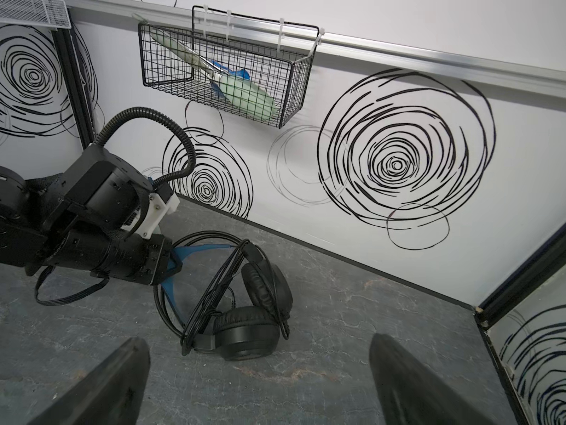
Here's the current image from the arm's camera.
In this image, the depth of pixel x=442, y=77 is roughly 44.2 centimeters.
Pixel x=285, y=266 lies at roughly 56.0 centimeters from the camera.
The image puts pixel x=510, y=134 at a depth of 45.4 centimeters.
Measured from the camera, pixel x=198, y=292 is 45.3 centimeters away.
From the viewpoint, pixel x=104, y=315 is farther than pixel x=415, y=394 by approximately 30.4 centimeters.
